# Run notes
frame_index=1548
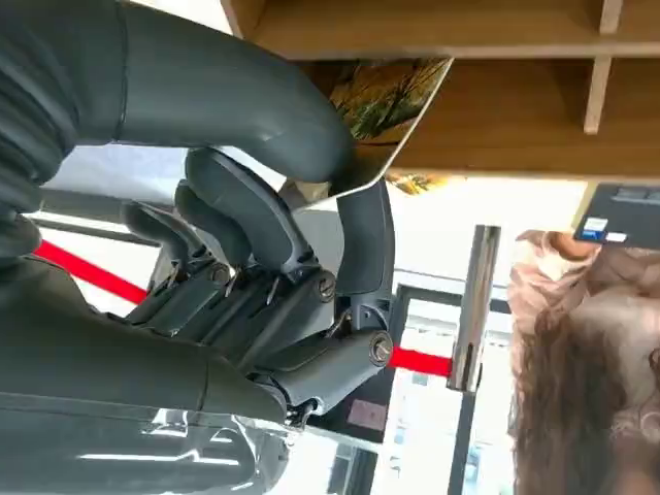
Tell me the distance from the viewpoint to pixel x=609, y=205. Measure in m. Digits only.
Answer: 0.4
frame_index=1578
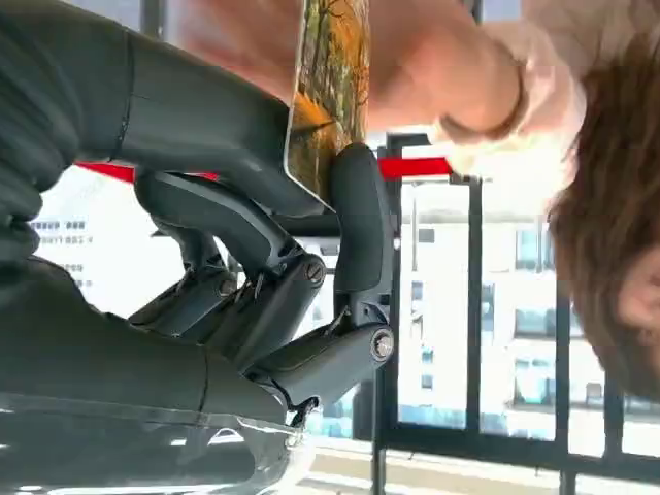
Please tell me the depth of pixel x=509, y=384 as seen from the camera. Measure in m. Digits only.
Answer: 3.1
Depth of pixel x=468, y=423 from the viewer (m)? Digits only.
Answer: 3.2
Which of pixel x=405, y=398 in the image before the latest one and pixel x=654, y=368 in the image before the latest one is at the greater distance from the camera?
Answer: pixel x=405, y=398 in the image before the latest one
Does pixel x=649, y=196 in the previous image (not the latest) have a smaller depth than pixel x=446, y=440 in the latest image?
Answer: yes
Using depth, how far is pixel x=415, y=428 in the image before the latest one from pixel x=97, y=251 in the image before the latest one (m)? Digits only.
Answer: 2.6
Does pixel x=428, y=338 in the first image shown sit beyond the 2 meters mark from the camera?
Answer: yes
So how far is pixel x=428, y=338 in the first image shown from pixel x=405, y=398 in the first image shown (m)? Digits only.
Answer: 0.5
